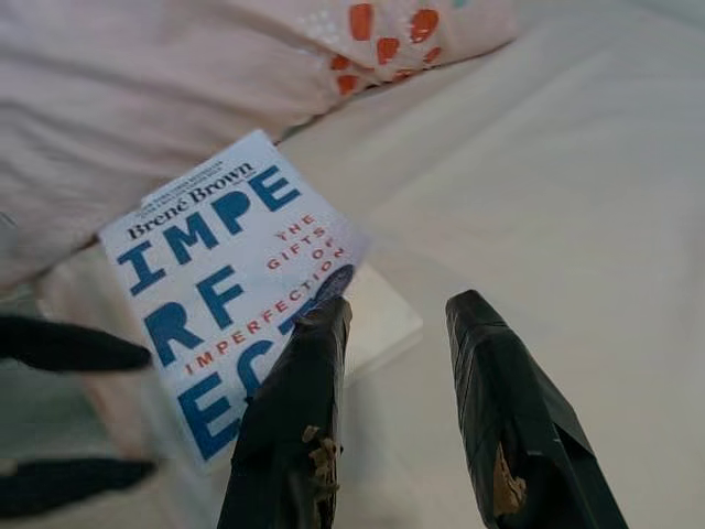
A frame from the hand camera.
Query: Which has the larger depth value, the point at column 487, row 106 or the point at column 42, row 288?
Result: the point at column 487, row 106
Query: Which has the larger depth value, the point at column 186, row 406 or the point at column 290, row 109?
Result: the point at column 290, row 109
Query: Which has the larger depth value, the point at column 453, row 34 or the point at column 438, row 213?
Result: the point at column 453, row 34
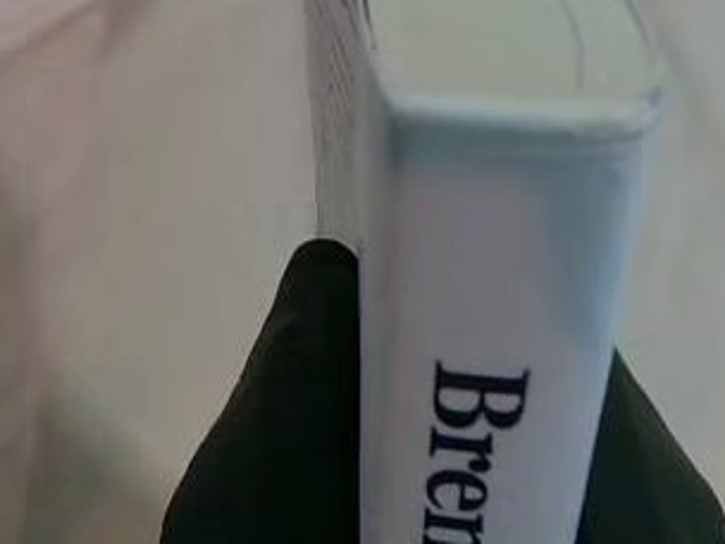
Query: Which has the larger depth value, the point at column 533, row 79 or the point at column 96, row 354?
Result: the point at column 96, row 354
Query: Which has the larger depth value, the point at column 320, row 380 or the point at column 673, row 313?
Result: the point at column 673, row 313
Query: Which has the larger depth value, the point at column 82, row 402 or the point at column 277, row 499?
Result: the point at column 82, row 402
